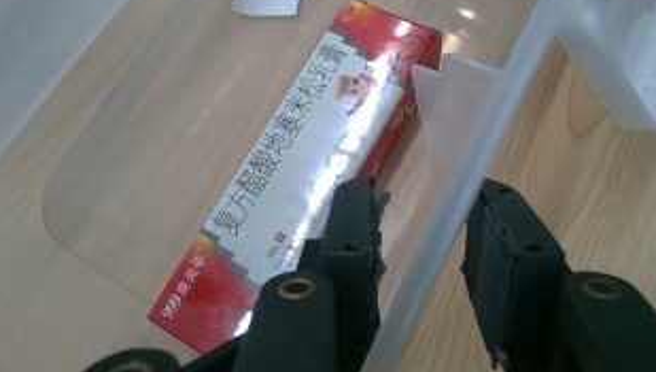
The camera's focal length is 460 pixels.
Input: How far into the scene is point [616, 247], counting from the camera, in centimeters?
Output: 15.5 cm
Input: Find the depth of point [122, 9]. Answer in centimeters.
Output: 24.3 cm
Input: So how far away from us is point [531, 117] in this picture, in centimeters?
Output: 17.7 cm
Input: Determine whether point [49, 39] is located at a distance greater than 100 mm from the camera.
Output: yes
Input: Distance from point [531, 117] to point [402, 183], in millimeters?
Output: 58 mm
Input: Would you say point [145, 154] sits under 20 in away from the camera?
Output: yes
